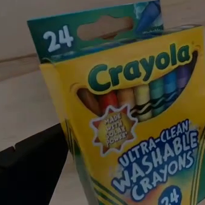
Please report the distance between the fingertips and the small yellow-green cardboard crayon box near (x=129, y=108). My estimate: 37 mm.
